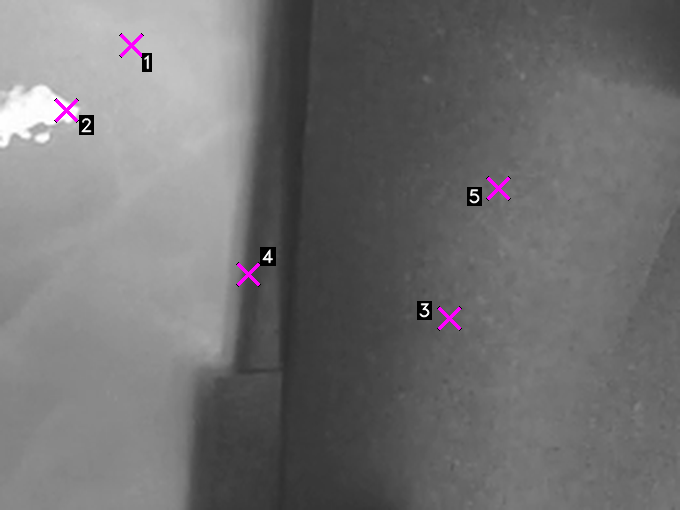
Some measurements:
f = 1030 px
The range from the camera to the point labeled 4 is 87mm.
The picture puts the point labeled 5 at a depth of 99mm.
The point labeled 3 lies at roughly 97mm from the camera.
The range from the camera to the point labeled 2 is 75mm.
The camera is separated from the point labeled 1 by 78mm.
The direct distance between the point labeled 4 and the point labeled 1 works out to 21mm.
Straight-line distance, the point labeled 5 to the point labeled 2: 43mm.
